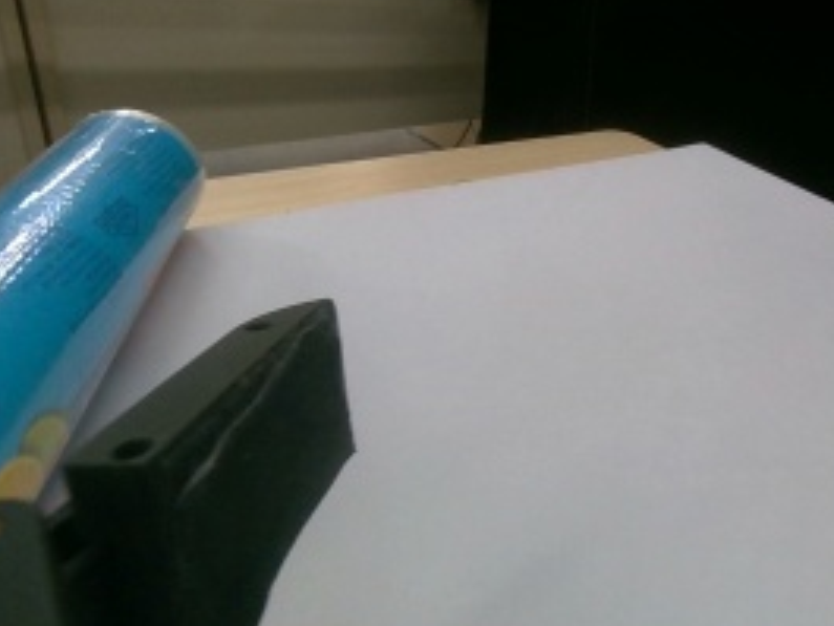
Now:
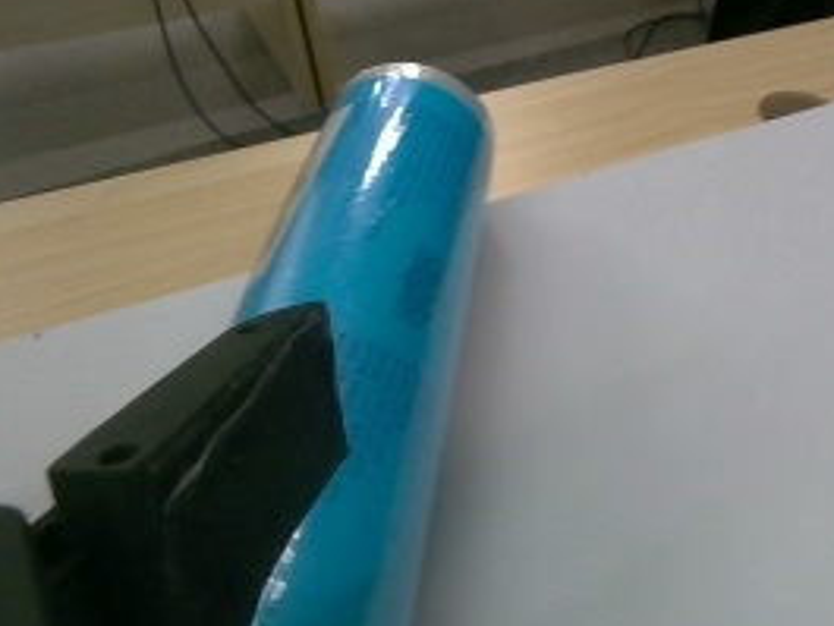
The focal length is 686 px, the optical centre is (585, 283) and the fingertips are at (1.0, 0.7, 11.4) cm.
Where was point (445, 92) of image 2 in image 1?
[166, 132]
